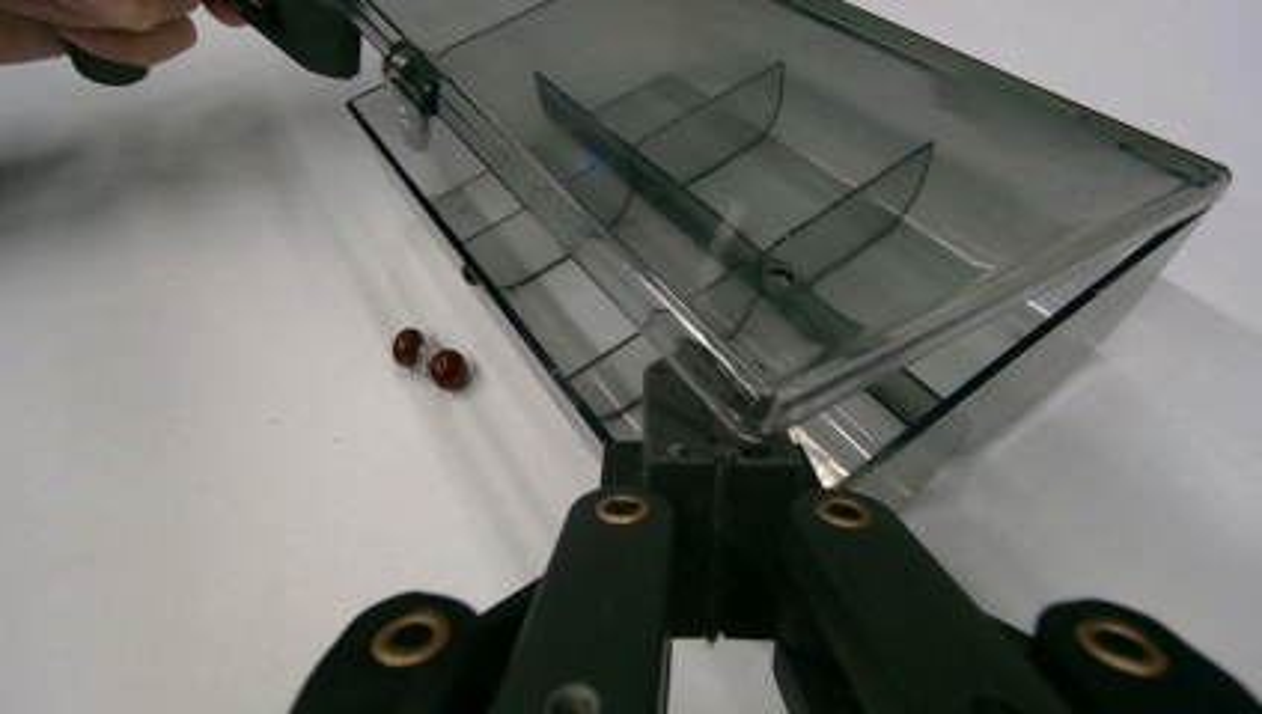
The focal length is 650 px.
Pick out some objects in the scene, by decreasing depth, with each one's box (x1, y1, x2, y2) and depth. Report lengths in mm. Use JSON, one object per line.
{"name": "dark red bead", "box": [393, 327, 426, 369], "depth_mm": 188}
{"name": "dark red bead", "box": [429, 351, 467, 390], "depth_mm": 179}

